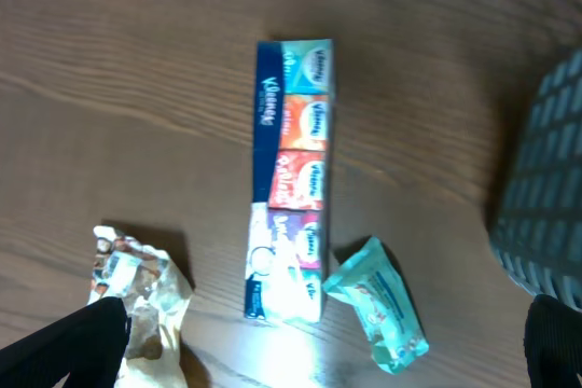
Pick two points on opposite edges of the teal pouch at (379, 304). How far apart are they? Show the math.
Real size: about 12.1 cm
Edge pixels: (348, 260), (417, 357)
Size in pixels = sqrt((417 - 348)^2 + (357 - 260)^2) = 119 px
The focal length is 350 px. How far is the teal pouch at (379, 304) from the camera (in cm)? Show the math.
Distance = focal length * real size / size in pixels = 350 * 12.1 / 119 = 35.6 cm
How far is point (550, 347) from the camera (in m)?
0.080
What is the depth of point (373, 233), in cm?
37.8
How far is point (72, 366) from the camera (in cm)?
7.6
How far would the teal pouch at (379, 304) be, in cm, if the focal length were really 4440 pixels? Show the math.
Distance = focal length * real size / size in pixels = 4440 * 12.1 / 119 = 451.5 cm
